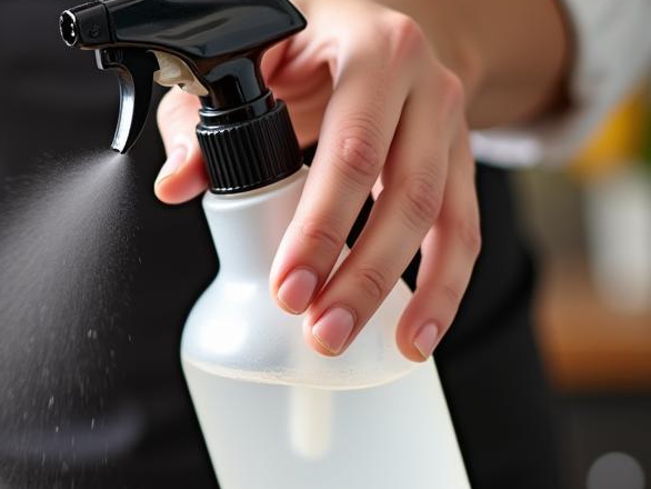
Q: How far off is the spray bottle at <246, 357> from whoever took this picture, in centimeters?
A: 81.4cm from the camera.
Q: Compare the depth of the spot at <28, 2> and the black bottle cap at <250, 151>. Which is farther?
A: the spot at <28, 2>
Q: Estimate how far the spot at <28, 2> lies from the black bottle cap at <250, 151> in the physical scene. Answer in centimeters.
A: Somewhere around 39.2cm.
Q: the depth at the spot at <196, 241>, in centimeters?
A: I'd say 117.5cm.
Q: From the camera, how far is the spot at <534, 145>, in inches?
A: The spot at <534, 145> sits about 44.7in away.
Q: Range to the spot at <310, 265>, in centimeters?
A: About 77.9cm.
